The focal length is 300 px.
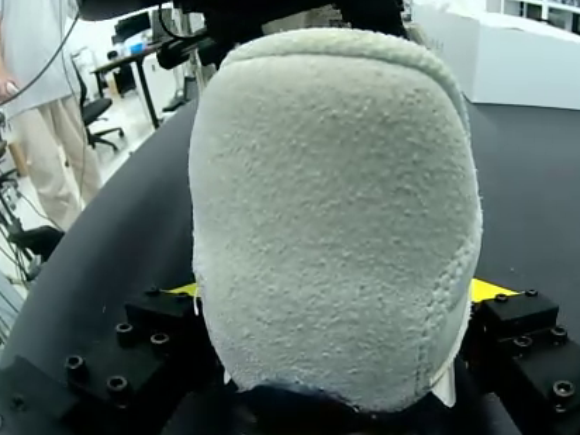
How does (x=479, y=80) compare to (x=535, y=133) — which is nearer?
(x=535, y=133)

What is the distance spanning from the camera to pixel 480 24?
0.721 ft

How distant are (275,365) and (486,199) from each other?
17.7 cm

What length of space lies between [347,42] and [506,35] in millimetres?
325

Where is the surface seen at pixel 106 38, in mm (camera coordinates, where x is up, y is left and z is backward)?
(2534, 3046, -3383)

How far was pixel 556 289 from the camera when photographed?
4.18 inches

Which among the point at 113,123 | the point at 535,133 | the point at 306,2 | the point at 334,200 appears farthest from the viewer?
the point at 113,123

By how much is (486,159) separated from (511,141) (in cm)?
5.2

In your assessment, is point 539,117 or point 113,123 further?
point 113,123

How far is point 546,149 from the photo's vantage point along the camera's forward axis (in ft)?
0.635

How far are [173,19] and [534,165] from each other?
86.17 inches

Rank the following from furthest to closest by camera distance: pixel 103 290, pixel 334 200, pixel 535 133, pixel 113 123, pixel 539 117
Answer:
1. pixel 113 123
2. pixel 539 117
3. pixel 535 133
4. pixel 103 290
5. pixel 334 200

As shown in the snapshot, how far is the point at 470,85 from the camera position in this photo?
275 mm

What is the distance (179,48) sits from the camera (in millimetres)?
128

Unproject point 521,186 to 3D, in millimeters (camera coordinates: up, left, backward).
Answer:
(17, -166, -168)

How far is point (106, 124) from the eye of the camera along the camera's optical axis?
2810 mm

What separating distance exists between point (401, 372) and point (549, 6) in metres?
4.322

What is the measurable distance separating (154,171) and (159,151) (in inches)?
1.67

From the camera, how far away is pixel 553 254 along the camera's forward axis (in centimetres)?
12.2

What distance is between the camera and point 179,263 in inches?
6.78

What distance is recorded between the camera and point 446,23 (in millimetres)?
314

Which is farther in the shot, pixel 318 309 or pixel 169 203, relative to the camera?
pixel 169 203

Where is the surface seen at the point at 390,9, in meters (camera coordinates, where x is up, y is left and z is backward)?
(0.077, -0.035, -0.087)
